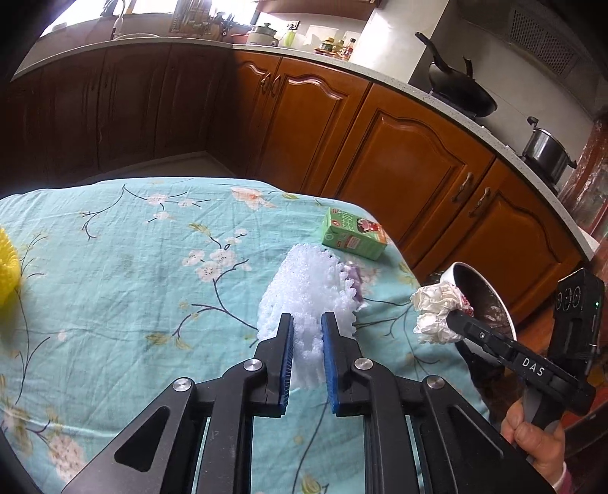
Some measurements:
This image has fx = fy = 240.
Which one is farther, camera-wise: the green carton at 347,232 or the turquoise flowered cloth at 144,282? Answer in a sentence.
It would be the green carton.

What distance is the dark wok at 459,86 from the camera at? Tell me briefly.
0.550 m or so.

